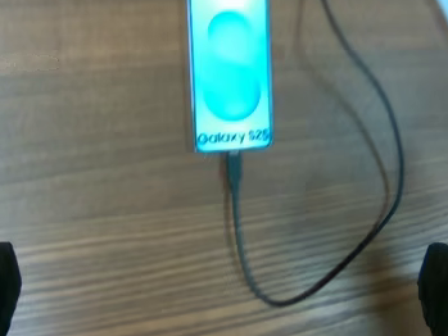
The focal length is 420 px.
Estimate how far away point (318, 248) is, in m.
0.398
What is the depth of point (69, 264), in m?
0.333
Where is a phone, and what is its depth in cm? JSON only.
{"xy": [227, 1], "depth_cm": 35.3}
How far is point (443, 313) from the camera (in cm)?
8.7
